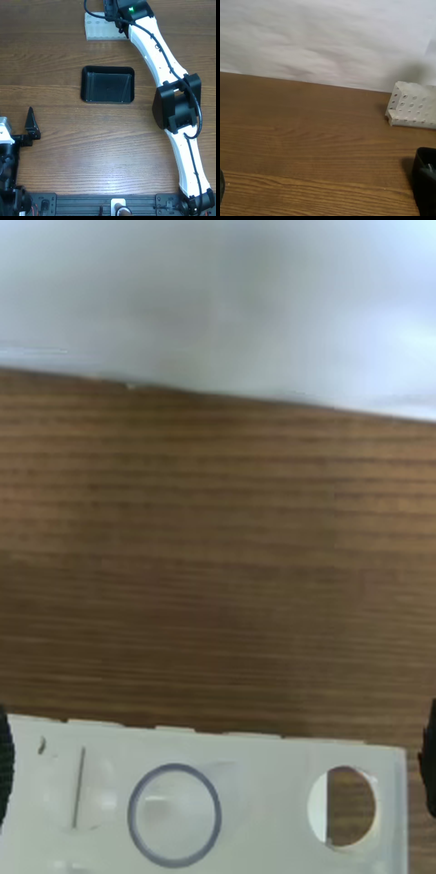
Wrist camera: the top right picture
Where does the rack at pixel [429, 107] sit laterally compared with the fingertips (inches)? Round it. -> right: 9 inches
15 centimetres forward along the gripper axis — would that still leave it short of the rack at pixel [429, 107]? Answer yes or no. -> yes
